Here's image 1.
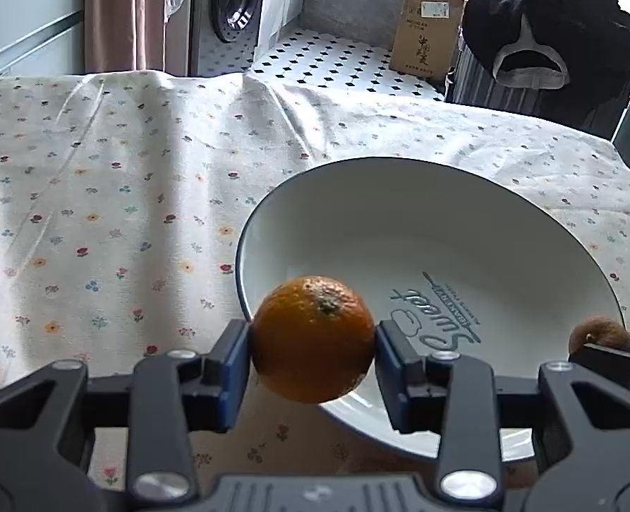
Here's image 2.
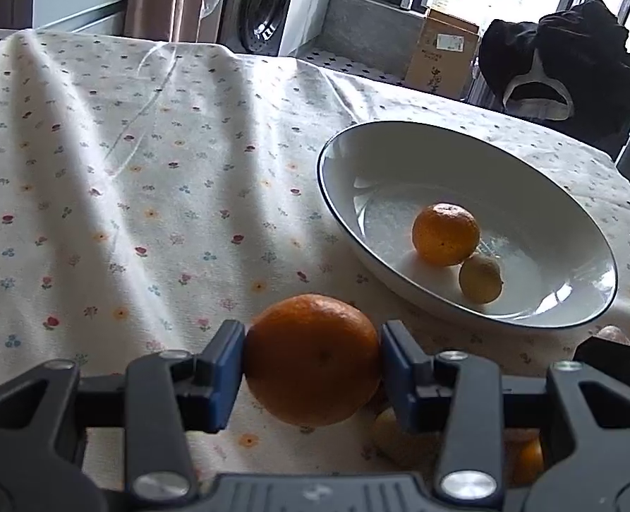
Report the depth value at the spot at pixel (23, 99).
34.8 centimeters
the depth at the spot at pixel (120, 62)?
44.3 centimeters
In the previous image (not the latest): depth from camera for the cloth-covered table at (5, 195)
29.9 centimeters
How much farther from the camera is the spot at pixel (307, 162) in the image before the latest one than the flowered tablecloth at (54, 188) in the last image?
9.6 centimeters
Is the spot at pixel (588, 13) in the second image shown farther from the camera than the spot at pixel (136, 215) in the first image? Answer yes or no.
yes
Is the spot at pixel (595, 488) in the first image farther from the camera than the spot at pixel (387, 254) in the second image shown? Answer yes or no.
no
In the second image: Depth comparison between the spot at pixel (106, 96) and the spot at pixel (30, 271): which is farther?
the spot at pixel (106, 96)
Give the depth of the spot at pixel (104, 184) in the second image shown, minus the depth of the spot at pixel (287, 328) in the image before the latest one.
15.7 centimeters
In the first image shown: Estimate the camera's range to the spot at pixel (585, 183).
42.7 centimeters
